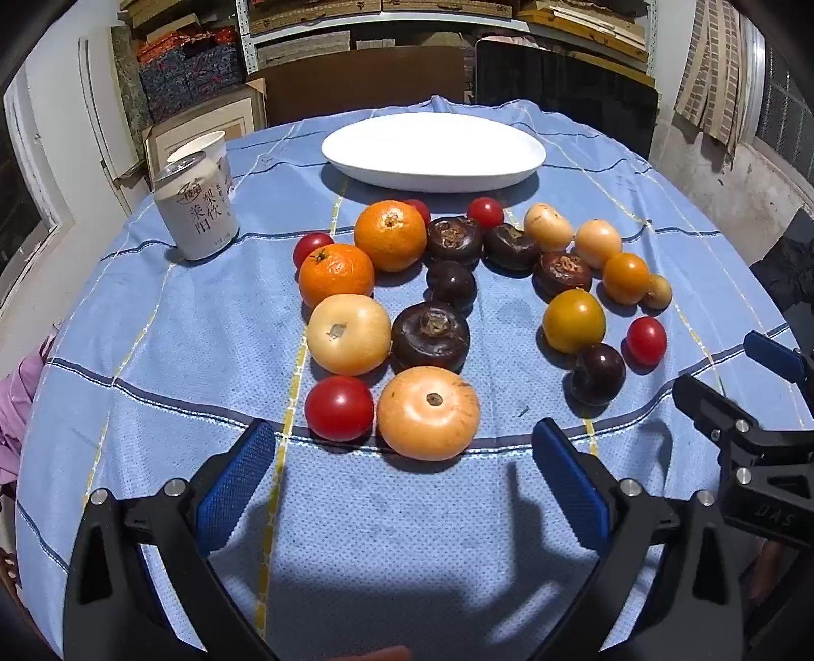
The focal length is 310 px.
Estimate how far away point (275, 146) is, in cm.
42.2
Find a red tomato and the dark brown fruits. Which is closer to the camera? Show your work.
Red tomato: at (340, 408), depth ≈ 12.5 cm
Dark brown fruits: at (430, 336), depth ≈ 15.3 cm
Comparison: 12.5 < 15.3
Closer: red tomato
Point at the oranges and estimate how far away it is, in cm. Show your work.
Position in the image: (336, 275)
Edge pixels: (298, 281), (372, 264)
Apparent size = √((372 - 298)² + (281 - 264)²) = 76 px
True size ≈ 4.4 cm
Depth = focal length · true size / apparent size = 310 · 4.4 / 76 = 17.9 cm
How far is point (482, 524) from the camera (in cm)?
11.5
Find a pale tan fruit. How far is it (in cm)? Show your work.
Position in the image: (429, 412)
Edge pixels: (377, 407), (480, 419)
Apparent size = √((480 - 377)² + (419 - 407)²) = 104 px
True size ≈ 4.3 cm
Depth = focal length · true size / apparent size = 310 · 4.3 / 104 = 12.8 cm
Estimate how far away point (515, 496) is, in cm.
12.1
